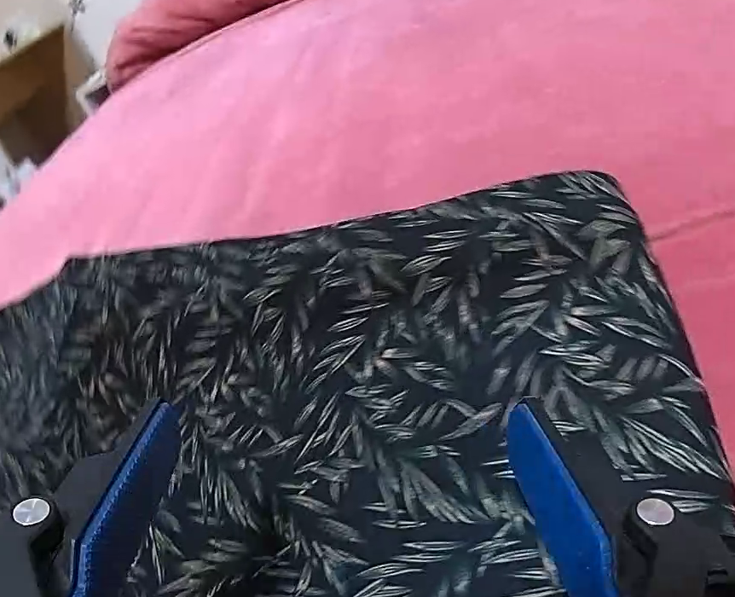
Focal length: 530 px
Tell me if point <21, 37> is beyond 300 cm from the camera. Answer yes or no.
no
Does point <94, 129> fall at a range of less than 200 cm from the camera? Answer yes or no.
yes
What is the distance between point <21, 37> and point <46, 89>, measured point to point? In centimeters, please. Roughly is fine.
28 cm
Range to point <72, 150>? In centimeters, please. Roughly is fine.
65 cm
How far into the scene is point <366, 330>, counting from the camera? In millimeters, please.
184 mm
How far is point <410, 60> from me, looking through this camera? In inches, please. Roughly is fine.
16 in
